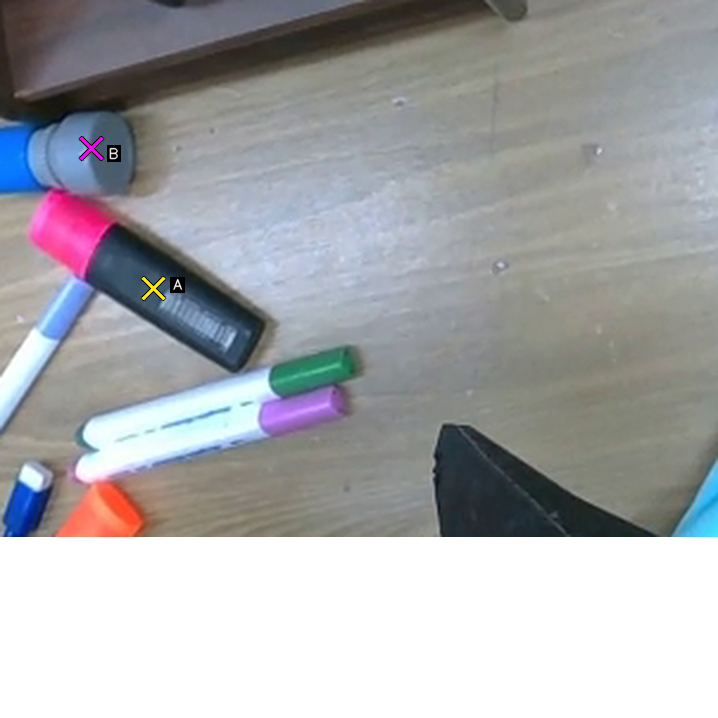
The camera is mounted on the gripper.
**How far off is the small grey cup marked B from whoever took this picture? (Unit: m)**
Relative to the camera, the small grey cup marked B sits at a depth of 0.350 m.

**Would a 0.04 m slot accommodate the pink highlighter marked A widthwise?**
yes

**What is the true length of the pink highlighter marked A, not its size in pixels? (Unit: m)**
The span of the pink highlighter marked A along its longest direction is 0.107 m.

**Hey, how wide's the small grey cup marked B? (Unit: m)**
To grasp the small grey cup marked B, the gripper must open about 0.041 m.

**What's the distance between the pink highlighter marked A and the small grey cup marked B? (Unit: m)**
Taking depth into account, the pink highlighter marked A and the small grey cup marked B are 0.058 m apart.

